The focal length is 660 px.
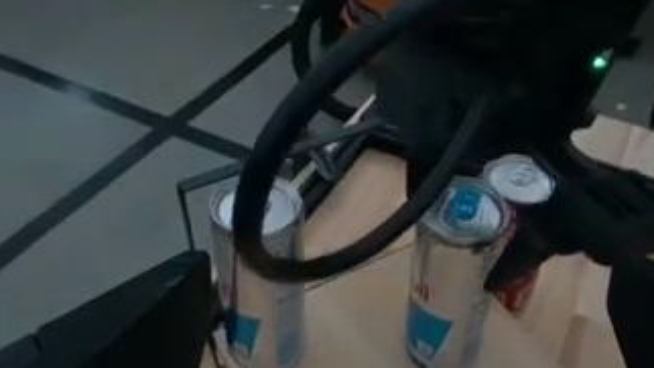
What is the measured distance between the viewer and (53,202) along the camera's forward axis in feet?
6.132

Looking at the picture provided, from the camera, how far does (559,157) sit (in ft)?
1.004

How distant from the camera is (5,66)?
94.15 inches

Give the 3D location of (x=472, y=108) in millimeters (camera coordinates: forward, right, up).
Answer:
(261, 58, 30)

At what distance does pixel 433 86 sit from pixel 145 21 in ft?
8.424

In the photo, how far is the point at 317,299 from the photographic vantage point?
0.498 m

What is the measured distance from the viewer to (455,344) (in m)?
0.419

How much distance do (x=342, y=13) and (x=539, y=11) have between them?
6.970 feet

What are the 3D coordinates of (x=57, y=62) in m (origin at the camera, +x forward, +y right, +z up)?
(2.418, -0.972, 0.442)

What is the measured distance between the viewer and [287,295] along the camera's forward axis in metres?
0.384

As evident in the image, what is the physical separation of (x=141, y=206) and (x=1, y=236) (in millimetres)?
363

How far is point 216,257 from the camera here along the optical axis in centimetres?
39.4

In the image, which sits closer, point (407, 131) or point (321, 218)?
point (407, 131)

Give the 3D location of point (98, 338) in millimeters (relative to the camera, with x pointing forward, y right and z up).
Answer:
(74, -25, -17)

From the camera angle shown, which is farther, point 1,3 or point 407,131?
point 1,3

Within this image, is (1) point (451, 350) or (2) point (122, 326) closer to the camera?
(2) point (122, 326)

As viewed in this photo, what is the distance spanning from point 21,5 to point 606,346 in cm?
280.5

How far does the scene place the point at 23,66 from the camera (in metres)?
2.392

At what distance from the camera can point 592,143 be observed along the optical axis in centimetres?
69.6

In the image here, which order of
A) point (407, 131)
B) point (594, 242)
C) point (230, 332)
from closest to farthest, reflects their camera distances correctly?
point (594, 242), point (407, 131), point (230, 332)

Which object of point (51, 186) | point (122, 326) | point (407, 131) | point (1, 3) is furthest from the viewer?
point (1, 3)

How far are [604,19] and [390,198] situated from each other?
1.281 feet

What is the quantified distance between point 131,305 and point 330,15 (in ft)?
7.672
